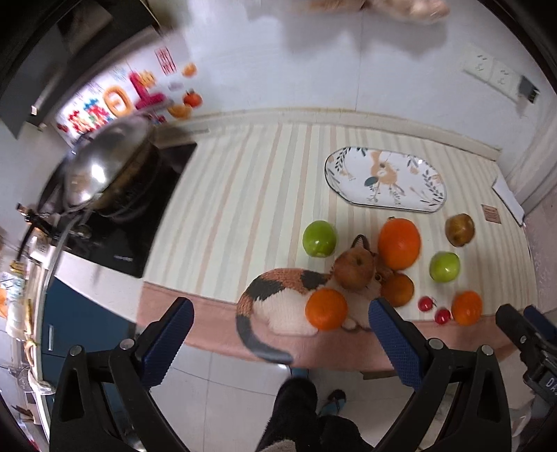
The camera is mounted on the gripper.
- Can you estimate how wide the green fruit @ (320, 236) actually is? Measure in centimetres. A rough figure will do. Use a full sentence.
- The physical width of the green fruit @ (320, 236) comes out to 5 centimetres.
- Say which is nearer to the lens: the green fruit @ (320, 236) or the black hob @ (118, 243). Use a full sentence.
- Out of the green fruit @ (320, 236) and the black hob @ (118, 243), closest to the camera is the green fruit.
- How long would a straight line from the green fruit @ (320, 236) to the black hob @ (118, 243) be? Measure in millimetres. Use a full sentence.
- The estimated distance from the black hob @ (118, 243) to the green fruit @ (320, 236) is 465 millimetres.
